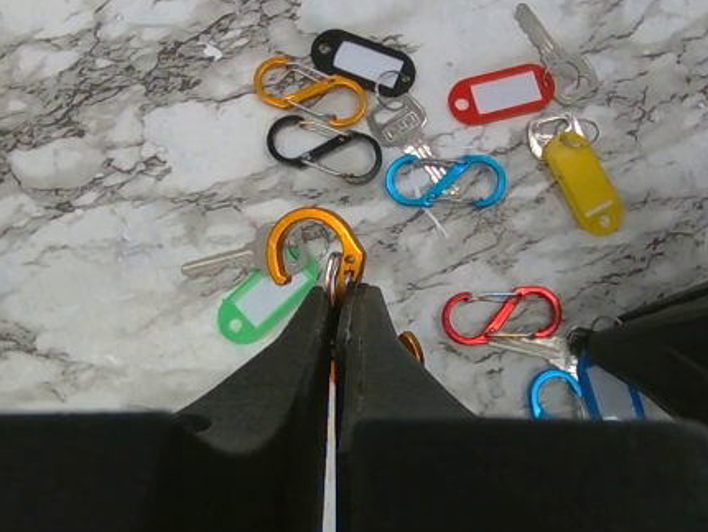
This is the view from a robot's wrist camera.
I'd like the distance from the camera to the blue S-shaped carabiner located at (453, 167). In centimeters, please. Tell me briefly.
Close to 27.9 cm.
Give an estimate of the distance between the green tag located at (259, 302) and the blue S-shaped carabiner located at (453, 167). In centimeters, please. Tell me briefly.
Just about 10.0 cm.
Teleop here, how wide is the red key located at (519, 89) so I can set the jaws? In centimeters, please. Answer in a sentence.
I'd put it at 2.2 cm.
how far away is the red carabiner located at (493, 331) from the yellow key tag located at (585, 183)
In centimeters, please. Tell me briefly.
~7.7 cm
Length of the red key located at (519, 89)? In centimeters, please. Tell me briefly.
Roughly 4.8 cm.
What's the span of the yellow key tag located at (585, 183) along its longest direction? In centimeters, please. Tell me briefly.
Somewhere around 4.9 cm.
